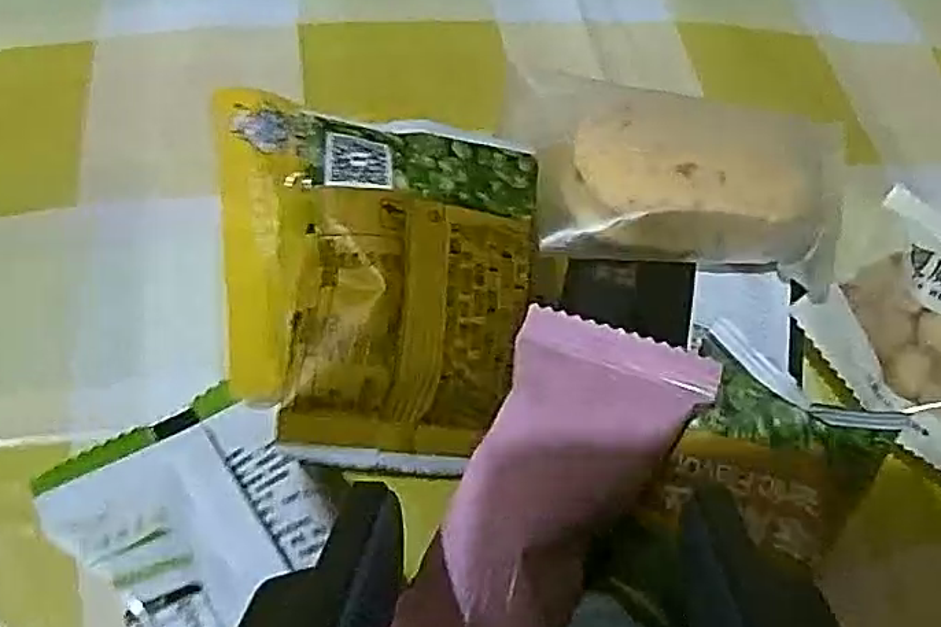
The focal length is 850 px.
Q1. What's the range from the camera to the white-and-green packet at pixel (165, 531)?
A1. 0.13 metres.

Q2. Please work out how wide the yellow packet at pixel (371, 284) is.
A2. 0.06 metres.

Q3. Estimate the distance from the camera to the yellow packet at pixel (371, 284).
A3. 0.15 metres.

